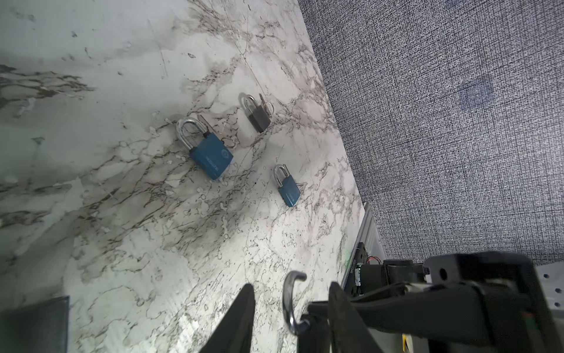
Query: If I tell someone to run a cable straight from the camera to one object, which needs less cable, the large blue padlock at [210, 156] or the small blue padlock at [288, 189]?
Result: The large blue padlock.
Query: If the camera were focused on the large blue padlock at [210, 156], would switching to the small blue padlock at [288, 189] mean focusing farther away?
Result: Yes.
